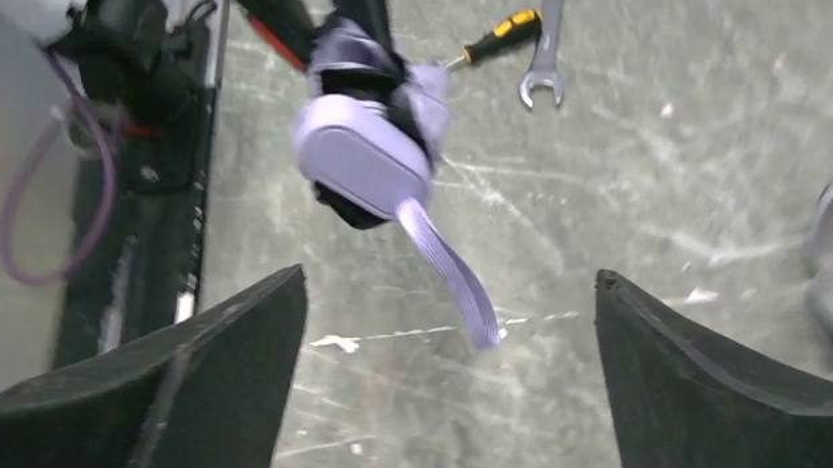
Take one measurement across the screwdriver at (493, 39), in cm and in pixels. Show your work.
Real size ≈ 8.4 cm
Endpoints: (463, 53), (541, 19)
Size in pixels = √((541 − 463)² + (53 − 19)²) = 85 px
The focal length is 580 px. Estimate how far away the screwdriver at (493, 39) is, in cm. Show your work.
Distance = focal length × real size ÷ size in pixels = 580 × 8.4 ÷ 85 = 57.3 cm
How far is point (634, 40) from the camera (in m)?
0.58
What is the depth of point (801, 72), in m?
0.55
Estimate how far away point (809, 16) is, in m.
0.57
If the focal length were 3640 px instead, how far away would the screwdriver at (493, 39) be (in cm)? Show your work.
Distance = focal length × real size ÷ size in pixels = 3640 × 8.4 ÷ 85 = 359.7 cm
